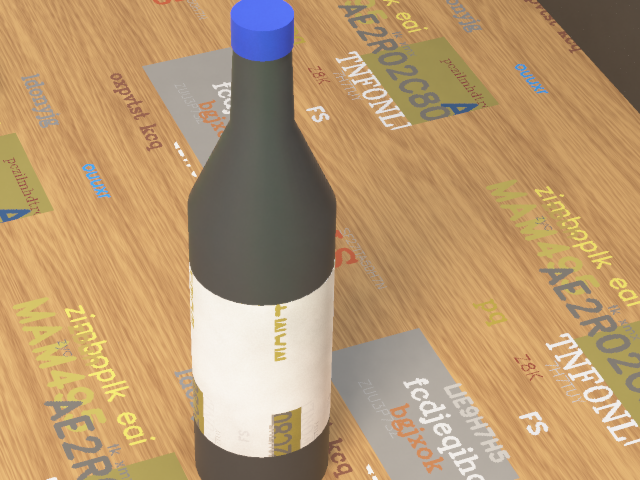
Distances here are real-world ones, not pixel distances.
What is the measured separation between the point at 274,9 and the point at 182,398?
1.013 feet

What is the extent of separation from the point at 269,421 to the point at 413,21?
0.502 meters

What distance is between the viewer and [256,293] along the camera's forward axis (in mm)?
994

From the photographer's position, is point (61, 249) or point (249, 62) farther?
point (61, 249)

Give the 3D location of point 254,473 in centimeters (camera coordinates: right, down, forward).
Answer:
(-3.6, 12.8, 107.8)

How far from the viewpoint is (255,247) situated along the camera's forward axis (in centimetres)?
97.5

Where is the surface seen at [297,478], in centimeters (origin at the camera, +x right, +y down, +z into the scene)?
(-1.2, 13.2, 108.9)

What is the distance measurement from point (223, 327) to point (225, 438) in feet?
0.266

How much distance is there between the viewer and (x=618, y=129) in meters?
1.372

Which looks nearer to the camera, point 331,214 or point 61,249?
point 331,214

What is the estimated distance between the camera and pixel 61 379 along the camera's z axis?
117.0 cm

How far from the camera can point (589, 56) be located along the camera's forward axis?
143.7 cm

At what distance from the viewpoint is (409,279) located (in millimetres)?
1245

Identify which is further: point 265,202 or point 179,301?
point 179,301

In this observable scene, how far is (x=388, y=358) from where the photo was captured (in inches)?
46.83

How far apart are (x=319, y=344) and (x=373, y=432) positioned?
4.82 inches

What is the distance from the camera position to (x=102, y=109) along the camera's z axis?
4.521 feet
